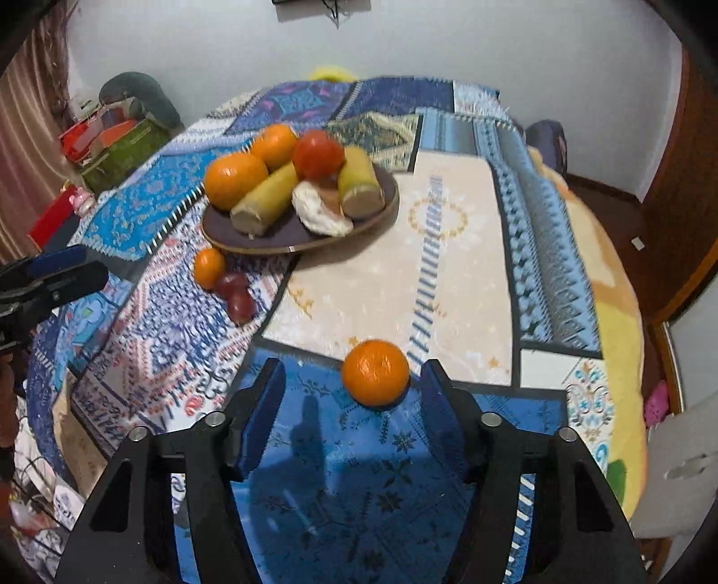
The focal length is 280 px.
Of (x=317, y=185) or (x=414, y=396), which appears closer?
(x=414, y=396)

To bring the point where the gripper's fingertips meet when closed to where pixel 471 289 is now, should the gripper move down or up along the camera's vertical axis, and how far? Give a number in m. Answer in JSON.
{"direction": "up", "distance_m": 0.043}

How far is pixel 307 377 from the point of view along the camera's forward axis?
0.163m

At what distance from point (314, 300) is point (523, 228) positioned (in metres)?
0.197

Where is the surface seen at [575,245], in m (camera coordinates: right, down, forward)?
(0.220, -0.052, 0.202)

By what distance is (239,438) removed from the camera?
67mm

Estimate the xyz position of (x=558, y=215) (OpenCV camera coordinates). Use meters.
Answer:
(0.215, -0.085, 0.218)

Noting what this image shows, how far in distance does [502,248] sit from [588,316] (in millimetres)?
95

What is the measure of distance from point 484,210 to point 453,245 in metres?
0.061

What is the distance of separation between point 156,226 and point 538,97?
5.162 feet

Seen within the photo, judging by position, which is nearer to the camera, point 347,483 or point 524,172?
point 347,483

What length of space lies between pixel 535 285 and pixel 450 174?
155mm

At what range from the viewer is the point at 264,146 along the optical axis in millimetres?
257

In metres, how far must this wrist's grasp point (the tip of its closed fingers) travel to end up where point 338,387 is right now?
0.035

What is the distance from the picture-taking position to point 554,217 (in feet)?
0.714

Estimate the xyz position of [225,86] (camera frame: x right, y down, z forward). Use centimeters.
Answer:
(-64.2, -108.1, 100.6)

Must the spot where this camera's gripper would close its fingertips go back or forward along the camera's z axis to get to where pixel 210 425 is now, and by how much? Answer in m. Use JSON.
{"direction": "back", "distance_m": 0.061}

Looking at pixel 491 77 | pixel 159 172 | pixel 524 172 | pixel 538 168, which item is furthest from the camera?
pixel 491 77

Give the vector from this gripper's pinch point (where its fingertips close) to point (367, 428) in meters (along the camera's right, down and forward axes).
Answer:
(0.008, 0.037, 0.015)

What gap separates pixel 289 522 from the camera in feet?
0.358

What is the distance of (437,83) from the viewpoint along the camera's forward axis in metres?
0.416

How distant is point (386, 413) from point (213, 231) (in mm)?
208

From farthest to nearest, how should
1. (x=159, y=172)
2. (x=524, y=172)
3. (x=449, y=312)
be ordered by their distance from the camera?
(x=159, y=172), (x=524, y=172), (x=449, y=312)

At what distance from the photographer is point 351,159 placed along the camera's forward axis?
243 millimetres

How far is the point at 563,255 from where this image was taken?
19.6 cm

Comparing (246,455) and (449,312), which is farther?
(449,312)

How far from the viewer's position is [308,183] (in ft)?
0.777
